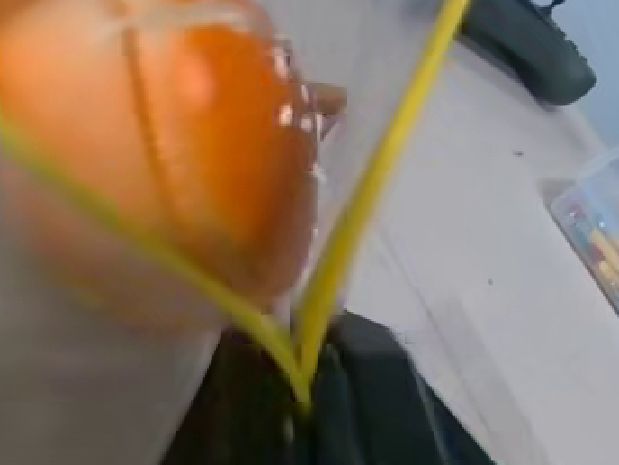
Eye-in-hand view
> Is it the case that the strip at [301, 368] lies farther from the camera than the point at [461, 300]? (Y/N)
N.
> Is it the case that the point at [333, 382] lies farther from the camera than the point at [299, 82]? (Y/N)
N.
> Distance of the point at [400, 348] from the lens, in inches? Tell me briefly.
3.0 in.
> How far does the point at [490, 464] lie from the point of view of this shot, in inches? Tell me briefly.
Estimated at 2.7 in.
